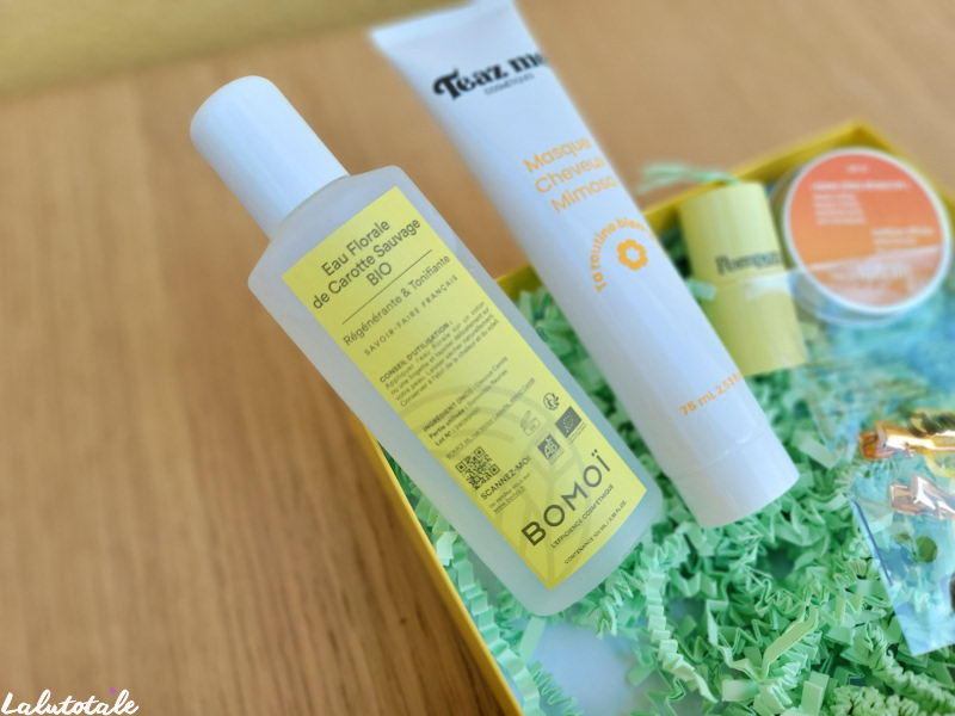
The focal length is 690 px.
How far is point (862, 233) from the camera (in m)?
0.240
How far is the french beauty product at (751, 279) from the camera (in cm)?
22.6
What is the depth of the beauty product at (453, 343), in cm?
17.1
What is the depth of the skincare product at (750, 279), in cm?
22.6
